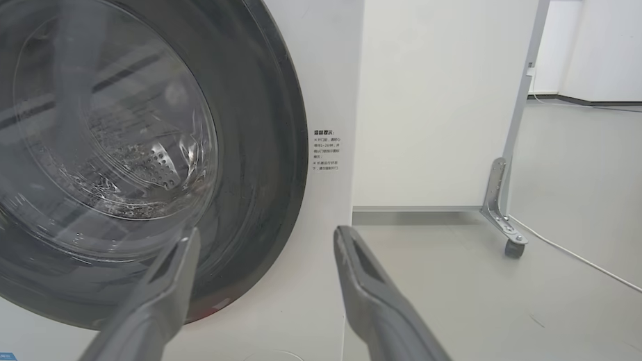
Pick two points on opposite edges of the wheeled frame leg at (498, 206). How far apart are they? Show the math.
Real size ≈ 27.6 cm
Opposite edges: (489, 173), (512, 257)
Apparent size = √((512 - 489)² + (257 - 173)²) = 87 px
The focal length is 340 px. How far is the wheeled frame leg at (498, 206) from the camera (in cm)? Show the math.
Depth = focal length × real size / apparent size = 340 × 27.6 / 87 = 107.9 cm
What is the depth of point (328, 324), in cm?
52.2
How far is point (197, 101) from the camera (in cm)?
37.6
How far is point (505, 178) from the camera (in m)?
1.081
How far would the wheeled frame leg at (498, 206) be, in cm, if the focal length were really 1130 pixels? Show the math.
Depth = focal length × real size / apparent size = 1130 × 27.6 / 87 = 358.5 cm
